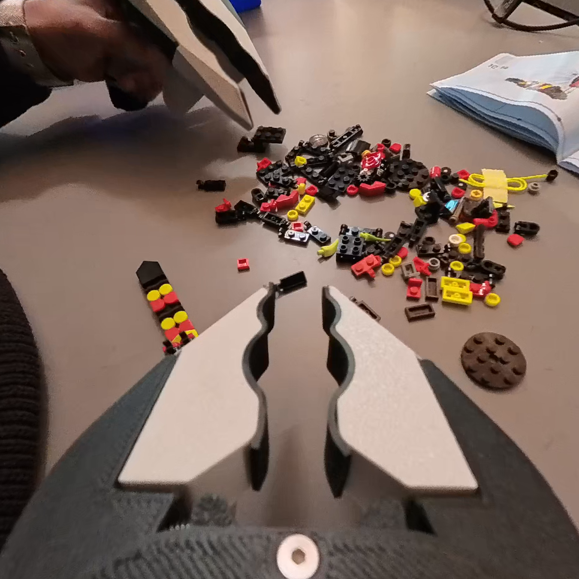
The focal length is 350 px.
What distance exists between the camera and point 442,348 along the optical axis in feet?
0.622

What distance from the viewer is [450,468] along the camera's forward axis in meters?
0.062

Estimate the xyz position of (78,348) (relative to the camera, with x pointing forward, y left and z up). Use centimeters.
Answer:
(21.3, 12.8, -3.7)

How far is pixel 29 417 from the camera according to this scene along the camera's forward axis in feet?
0.585

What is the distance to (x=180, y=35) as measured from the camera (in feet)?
0.812

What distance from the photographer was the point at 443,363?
0.184 m

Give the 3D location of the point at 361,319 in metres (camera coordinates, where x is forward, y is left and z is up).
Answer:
(0.109, -0.023, -0.010)

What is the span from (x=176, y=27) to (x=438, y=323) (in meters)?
0.256

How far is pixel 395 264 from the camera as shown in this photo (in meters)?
0.222

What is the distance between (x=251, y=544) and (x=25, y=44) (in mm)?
389

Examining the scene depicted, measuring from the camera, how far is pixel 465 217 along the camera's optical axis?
23.7 centimetres

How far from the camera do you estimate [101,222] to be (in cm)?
27.4

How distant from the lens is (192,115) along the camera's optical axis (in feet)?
1.136

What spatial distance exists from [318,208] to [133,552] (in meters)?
0.239

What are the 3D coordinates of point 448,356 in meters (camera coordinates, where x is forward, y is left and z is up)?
(0.186, -0.089, -0.038)

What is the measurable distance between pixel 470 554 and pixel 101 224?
0.295 meters

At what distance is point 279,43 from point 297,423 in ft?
1.361
